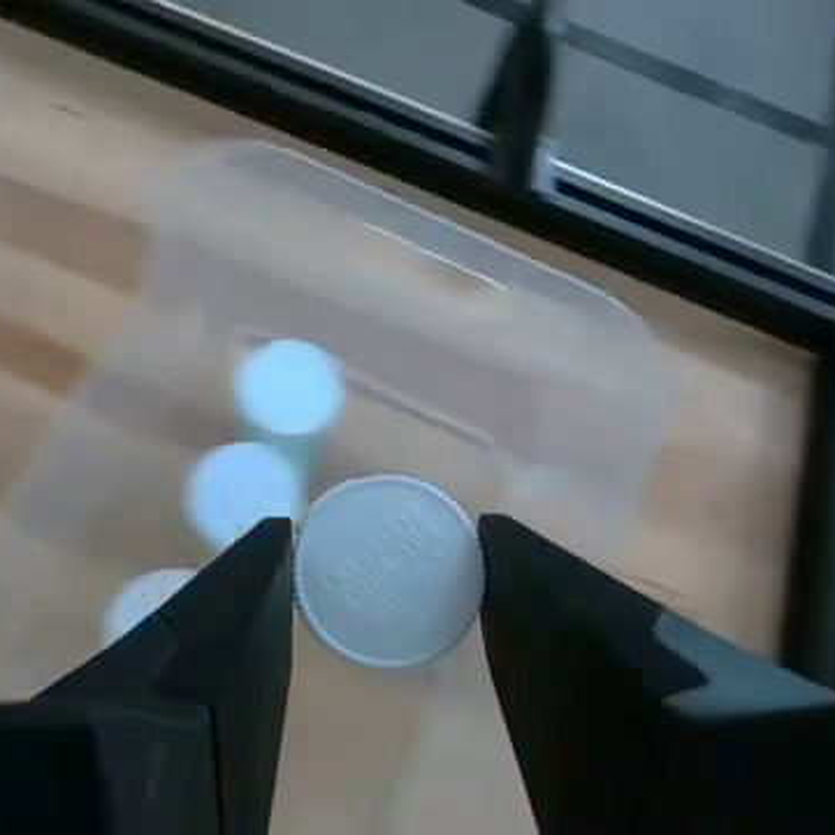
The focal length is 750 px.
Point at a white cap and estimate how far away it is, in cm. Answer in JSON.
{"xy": [388, 560], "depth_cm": 9.8}
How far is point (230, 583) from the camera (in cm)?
8.1
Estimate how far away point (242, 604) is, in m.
0.08
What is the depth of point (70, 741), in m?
0.04
